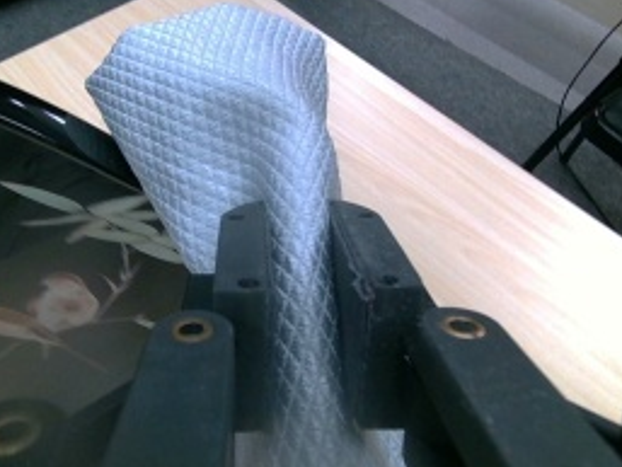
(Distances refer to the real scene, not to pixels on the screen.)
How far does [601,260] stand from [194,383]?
1.478 ft

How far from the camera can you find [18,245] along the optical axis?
14.1 cm

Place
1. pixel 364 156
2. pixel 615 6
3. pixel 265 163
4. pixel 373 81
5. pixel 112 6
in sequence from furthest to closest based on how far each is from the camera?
1. pixel 112 6
2. pixel 615 6
3. pixel 373 81
4. pixel 364 156
5. pixel 265 163

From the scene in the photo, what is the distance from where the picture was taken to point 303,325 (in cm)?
9.1

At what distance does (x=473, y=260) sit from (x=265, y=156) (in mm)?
339

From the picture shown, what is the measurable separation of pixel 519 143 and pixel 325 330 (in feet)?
4.841

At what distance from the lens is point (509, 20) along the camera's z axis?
5.391 ft

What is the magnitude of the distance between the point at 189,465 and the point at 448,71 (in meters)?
1.626

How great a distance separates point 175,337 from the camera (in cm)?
6.7

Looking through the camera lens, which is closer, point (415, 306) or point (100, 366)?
point (415, 306)

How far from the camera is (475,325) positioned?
0.073 metres

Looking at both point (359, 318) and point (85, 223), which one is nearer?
point (359, 318)

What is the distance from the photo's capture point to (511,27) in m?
1.640

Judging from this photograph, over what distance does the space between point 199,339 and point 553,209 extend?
44.8 centimetres

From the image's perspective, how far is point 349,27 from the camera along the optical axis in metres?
1.580

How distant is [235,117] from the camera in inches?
4.26

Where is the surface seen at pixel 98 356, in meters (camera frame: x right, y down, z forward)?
(-0.078, 0.045, 0.186)

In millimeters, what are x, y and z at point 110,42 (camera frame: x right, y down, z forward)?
(-185, -177, 462)

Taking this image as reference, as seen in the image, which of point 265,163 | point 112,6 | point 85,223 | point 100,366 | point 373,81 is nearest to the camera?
point 265,163

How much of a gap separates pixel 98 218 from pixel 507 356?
105mm

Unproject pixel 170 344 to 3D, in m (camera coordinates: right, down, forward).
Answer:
(-0.018, 0.014, 0.066)

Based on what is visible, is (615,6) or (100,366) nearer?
(100,366)

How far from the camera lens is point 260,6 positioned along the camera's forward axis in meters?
0.529
